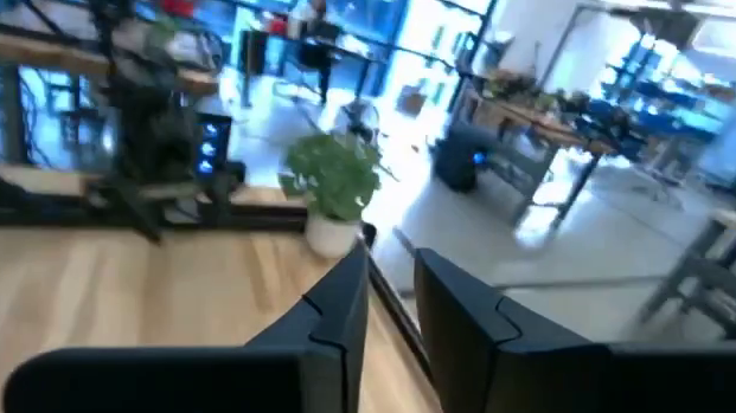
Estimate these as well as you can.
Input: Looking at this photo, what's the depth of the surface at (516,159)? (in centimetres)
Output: 338.1 cm
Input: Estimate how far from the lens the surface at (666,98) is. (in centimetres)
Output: 453.6 cm
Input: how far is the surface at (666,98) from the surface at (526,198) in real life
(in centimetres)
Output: 273.1 cm
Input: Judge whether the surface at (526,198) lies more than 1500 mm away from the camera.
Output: yes
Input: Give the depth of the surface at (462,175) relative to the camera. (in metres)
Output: 3.613 m
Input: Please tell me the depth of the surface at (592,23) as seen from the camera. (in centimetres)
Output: 396.8 cm
